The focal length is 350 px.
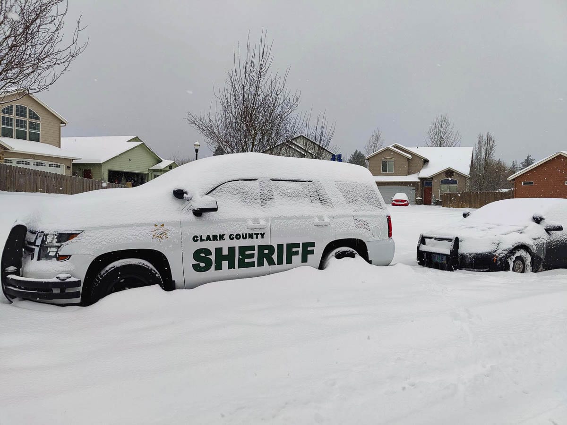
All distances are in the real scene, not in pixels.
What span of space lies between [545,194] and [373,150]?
115 feet

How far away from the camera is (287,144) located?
13188mm

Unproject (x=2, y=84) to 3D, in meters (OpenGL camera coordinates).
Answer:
(-6.57, 2.99, -8.08)

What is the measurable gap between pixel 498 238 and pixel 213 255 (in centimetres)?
484

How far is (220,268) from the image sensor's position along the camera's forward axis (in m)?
4.05

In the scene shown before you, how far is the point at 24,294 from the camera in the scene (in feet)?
10.7

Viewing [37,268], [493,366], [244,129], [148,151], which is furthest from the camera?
[148,151]

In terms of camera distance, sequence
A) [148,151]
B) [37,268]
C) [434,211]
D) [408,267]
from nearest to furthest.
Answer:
[37,268], [408,267], [434,211], [148,151]

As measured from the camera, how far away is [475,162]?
4653cm

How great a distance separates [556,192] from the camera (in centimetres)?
2844

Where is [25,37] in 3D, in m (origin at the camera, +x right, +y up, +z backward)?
(-5.64, 3.83, -7.57)

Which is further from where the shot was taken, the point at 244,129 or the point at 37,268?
the point at 244,129

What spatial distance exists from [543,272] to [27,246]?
781 centimetres

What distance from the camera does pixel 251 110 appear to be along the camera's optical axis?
11172 millimetres

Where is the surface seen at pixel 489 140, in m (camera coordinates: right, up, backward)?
(27.57, 9.63, -46.22)

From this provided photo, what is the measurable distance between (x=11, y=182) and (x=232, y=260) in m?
18.1

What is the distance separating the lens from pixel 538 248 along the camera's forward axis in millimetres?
6125

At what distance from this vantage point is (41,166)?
24234 millimetres

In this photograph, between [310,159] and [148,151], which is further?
[148,151]

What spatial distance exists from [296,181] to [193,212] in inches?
63.3

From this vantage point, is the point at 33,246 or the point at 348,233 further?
the point at 348,233

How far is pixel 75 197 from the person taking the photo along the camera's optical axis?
4.06m

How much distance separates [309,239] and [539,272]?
4.62m
